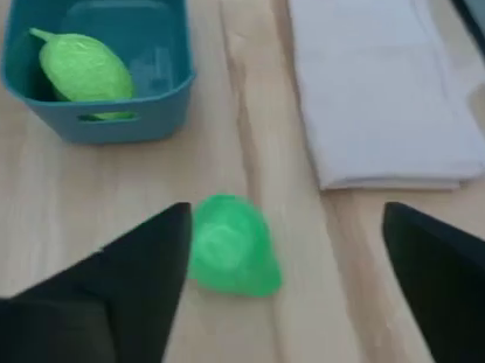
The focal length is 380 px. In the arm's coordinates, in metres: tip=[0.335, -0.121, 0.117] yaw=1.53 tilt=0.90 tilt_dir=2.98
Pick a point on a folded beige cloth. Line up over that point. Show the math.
Folded beige cloth: at (382, 71)
Going straight down, the gripper lands at: (247, 294)
Offset right in the picture ≈ 0.105 m
Offset up in the picture ≈ 0.171 m
Picture right, in the arm's axes = (cos(yaw), sin(yaw)) = (cos(1.53), sin(1.53)) = (0.041, 0.999)
Picture up, in the arm's axes = (-sin(yaw), cos(yaw)) = (-0.999, 0.041)
Move = offset right × picture right + offset up × picture up = 0.105 × (0.041, 0.999) + 0.171 × (-0.999, 0.041) = (-0.167, 0.112) m
New position = tip + move = (0.335, -0.121) + (-0.167, 0.112) = (0.168, -0.009) m
Distance to move = √((-0.167)² + 0.112²) = 0.201 m
Lined up before moving (within 0.02 m)? 0.201 ≥ 0.02, so no
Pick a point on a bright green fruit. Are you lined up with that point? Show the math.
Bright green fruit: at (229, 243)
Going straight down, the gripper lands at: (247, 294)
Offset right in the picture ≈ -0.012 m
Offset up in the picture ≈ 0.019 m
Picture right, in the arm's axes = (cos(yaw), sin(yaw)) = (cos(1.53), sin(1.53)) = (0.041, 0.999)
Picture up, in the arm's axes = (-sin(yaw), cos(yaw)) = (-0.999, 0.041)
Move = offset right × picture right + offset up × picture up = -0.012 × (0.041, 0.999) + 0.019 × (-0.999, 0.041) = (-0.019, -0.011) m
New position = tip + move = (0.335, -0.121) + (-0.019, -0.011) = (0.316, -0.132) m
Distance to move = √((-0.019)² + (-0.011)²) = 0.022 m
Lined up (within 0.02 m)? 0.022 ≥ 0.02, so no
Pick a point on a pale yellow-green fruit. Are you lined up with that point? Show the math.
Pale yellow-green fruit: at (81, 67)
Going straight down, the gripper lands at: (247, 294)
Offset right in the picture ≈ -0.102 m
Offset up in the picture ≈ 0.115 m
Picture right, in the arm's axes = (cos(yaw), sin(yaw)) = (cos(1.53), sin(1.53)) = (0.041, 0.999)
Picture up, in the arm's axes = (-sin(yaw), cos(yaw)) = (-0.999, 0.041)
Move = offset right × picture right + offset up × picture up = -0.102 × (0.041, 0.999) + 0.115 × (-0.999, 0.041) = (-0.119, -0.097) m
New position = tip + move = (0.335, -0.121) + (-0.119, -0.097) = (0.216, -0.218) m
Distance to move = √((-0.119)² + (-0.097)²) = 0.154 m
Lined up (within 0.02 m)? 0.154 ≥ 0.02, so no
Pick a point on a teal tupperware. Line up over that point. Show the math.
Teal tupperware: at (143, 116)
Going straight down, the gripper lands at: (247, 294)
Offset right in the picture ≈ -0.064 m
Offset up in the picture ≈ 0.089 m
Picture right, in the arm's axes = (cos(yaw), sin(yaw)) = (cos(1.53), sin(1.53)) = (0.041, 0.999)
Picture up, in the arm's axes = (-sin(yaw), cos(yaw)) = (-0.999, 0.041)
Move = offset right × picture right + offset up × picture up = -0.064 × (0.041, 0.999) + 0.089 × (-0.999, 0.041) = (-0.092, -0.060) m
New position = tip + move = (0.335, -0.121) + (-0.092, -0.060) = (0.243, -0.181) m
Distance to move = √((-0.092)² + (-0.060)²) = 0.110 m
Lined up before moving (within 0.02 m)? 0.110 ≥ 0.02, so no
